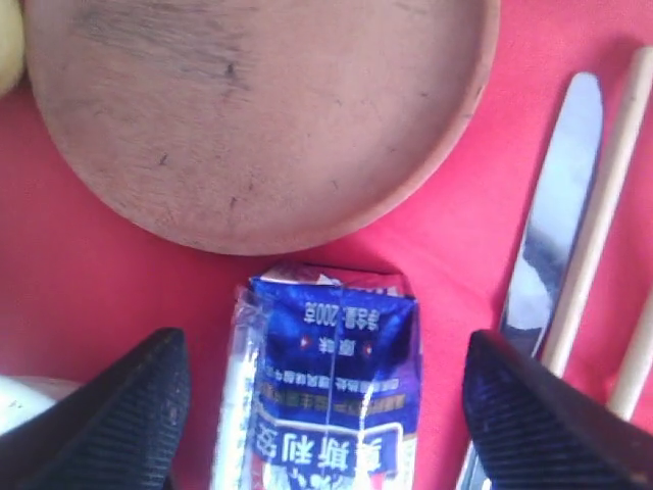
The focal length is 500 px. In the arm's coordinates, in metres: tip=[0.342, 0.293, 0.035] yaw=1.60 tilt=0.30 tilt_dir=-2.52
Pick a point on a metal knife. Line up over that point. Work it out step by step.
Metal knife: pixel (565, 181)
Where the gripper would land: (331, 364)
Error right in the picture ~ 0.064 m
Error up in the picture ~ 0.045 m
Picture right, in the arm's axes = (cos(yaw), sin(yaw)) = (cos(1.60), sin(1.60)) = (-0.029, 1.000)
Picture up, in the arm's axes = (-sin(yaw), cos(yaw)) = (-1.000, -0.029)
Move = error right * picture right + error up * picture up = 0.064 * (-0.029, 1.000) + 0.045 * (-1.000, -0.029) = (-0.047, 0.063) m
Goal = tip + move = (0.342, 0.293) + (-0.047, 0.063) = (0.295, 0.356) m
Length of the move = sqrt((-0.047)**2 + 0.063**2) = 0.079 m
Lined up before the move (within 0.02 m)? 0.079 >= 0.02, so no
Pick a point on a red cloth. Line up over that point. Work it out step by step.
Red cloth: pixel (89, 283)
Where the gripper would land: (331, 364)
Error right in the picture ~ -0.093 m
Error up in the picture ~ 0.005 m
Picture right, in the arm's axes = (cos(yaw), sin(yaw)) = (cos(1.60), sin(1.60)) = (-0.029, 1.000)
Picture up, in the arm's axes = (-sin(yaw), cos(yaw)) = (-1.000, -0.029)
Move = error right * picture right + error up * picture up = -0.093 * (-0.029, 1.000) + 0.005 * (-1.000, -0.029) = (-0.002, -0.093) m
Goal = tip + move = (0.342, 0.293) + (-0.002, -0.093) = (0.340, 0.200) m
Length of the move = sqrt((-0.002)**2 + (-0.093)**2) = 0.093 m
Lined up before the move (within 0.02 m)? 0.093 >= 0.02, so no
